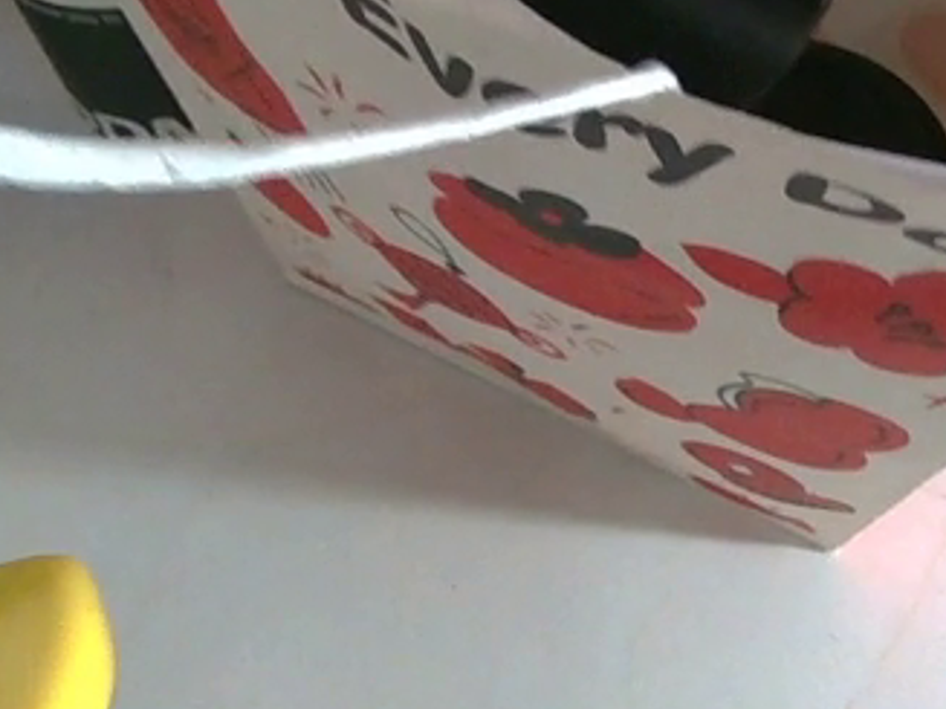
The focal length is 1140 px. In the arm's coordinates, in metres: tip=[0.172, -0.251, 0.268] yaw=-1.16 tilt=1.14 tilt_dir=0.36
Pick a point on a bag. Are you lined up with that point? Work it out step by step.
Bag: at (635, 221)
Going straight down, the gripper lands: below the picture
Error right in the picture ~ 0.010 m
Error up in the picture ~ 0.095 m
Picture right, in the arm's axes = (cos(yaw), sin(yaw)) = (cos(-1.16), sin(-1.16)) = (0.399, -0.917)
Picture up, in the arm's axes = (-sin(yaw), cos(yaw)) = (0.917, 0.399)
Move = error right * picture right + error up * picture up = 0.010 * (0.399, -0.917) + 0.095 * (0.917, 0.399) = (0.091, 0.029) m
Target = tip + move = (0.172, -0.251) + (0.091, 0.029) = (0.263, -0.222) m
Distance to move = sqrt(0.091**2 + 0.029**2) = 0.096 m
Lined up (within 0.02 m)? 0.096 >= 0.02, so no
